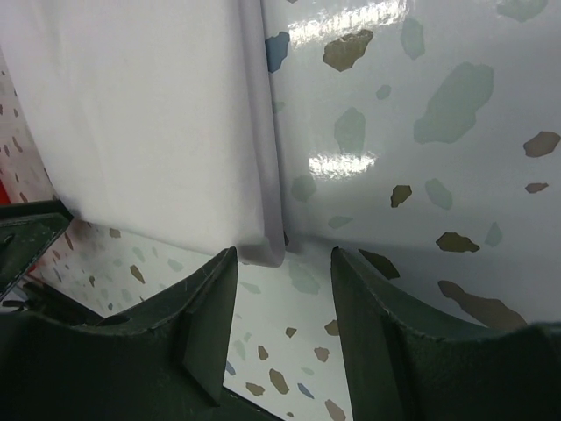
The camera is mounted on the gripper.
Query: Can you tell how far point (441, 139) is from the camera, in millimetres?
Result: Depth: 109 mm.
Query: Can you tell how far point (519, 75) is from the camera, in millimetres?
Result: Depth: 92 mm.
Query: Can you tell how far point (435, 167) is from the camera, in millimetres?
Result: Depth: 113 mm.
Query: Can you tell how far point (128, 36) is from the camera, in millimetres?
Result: Depth: 164 mm.
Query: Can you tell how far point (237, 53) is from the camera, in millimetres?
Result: Depth: 134 mm.
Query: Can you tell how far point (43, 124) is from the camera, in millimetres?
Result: Depth: 247 mm.
